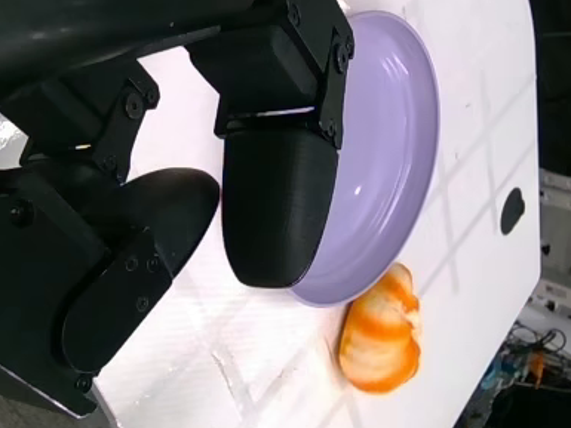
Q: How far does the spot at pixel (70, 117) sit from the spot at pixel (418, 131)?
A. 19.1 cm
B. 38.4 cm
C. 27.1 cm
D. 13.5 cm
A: B
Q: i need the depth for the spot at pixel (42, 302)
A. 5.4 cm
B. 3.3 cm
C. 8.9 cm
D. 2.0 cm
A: C
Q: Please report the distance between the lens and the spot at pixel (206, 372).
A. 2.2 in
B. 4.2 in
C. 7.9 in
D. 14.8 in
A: D
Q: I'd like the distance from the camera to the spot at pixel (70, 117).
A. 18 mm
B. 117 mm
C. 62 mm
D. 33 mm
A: B
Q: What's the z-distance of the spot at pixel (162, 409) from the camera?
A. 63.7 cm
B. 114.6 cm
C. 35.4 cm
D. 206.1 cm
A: C
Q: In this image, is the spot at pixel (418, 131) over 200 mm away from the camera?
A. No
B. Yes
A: B
